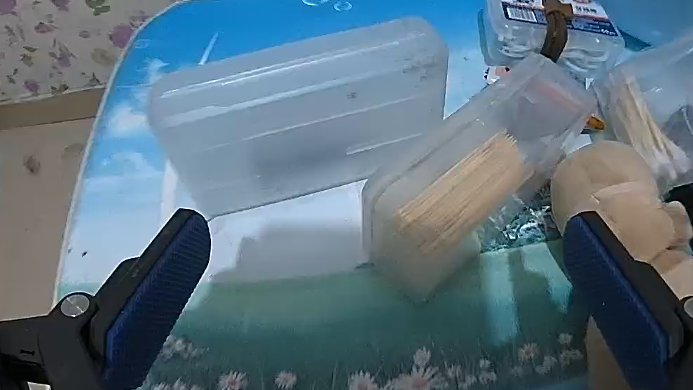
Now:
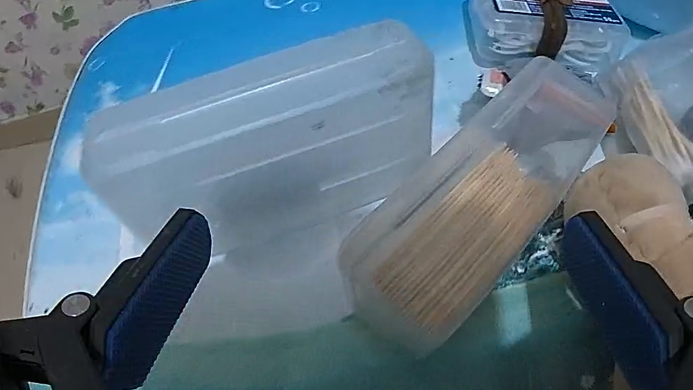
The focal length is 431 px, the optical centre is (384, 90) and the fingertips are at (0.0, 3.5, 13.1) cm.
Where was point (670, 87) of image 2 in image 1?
[654, 91]
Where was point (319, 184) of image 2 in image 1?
[347, 148]
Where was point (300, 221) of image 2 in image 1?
[327, 179]
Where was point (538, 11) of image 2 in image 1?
[543, 21]
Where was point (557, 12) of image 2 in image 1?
[559, 23]
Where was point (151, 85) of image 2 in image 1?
[198, 60]
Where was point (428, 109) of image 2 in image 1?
[442, 93]
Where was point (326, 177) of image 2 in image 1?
[354, 142]
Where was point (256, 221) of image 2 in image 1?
[289, 176]
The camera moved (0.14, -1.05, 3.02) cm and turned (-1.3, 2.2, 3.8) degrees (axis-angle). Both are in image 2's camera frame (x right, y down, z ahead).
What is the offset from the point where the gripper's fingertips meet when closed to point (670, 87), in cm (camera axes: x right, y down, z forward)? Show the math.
In image 1: (654, 91)
Lens distortion: too large to triangulate
Depth ≈ 15.3 cm
Right of the camera ≈ 12.1 cm
Down from the camera ≈ -0.1 cm
From the fingertips = (right, down, depth) - fingertips = (12.1, -0.1, 15.3) - (0.0, 3.5, 13.1) = (12.1, -3.6, 2.2) cm
Would the fingertips close on that exact spot? no
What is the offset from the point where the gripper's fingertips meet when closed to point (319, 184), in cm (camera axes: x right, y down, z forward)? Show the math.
In image 1: (347, 148)
Lens distortion: small
With the camera's turn undone = (347, 148) rotated by (1.3, -2.2, -3.8) degrees = (334, 141)
Disparity in y = 141 - 184 = -43 px
Pixels from centre = 141 - 90 = 51 px
Depth = (focal length × move down - pixels from centre × move ahead) / disparity = (431 × (-1.05) - 51 × 3.02) / (-43) = (-452.55 - 154.02) / (-43) = -606.57 / (-43) = 14.1 cm
Right of the camera = (x - centre x) × depth / focal length = (319 - 384) × 14.1 / 431 = -2.1 cm
Down from the camera = (y - centre y) × depth / focal length = (184 - 90) × 14.1 / 431 = 3.1 cm
From the fingertips = (right, down, depth) - fingertips = (-2.1, 3.1, 14.1) - (0.0, 3.5, 13.1) = (-2.1, -0.4, 1.0) cm
Would the fingertips close on that exact spot? maybe
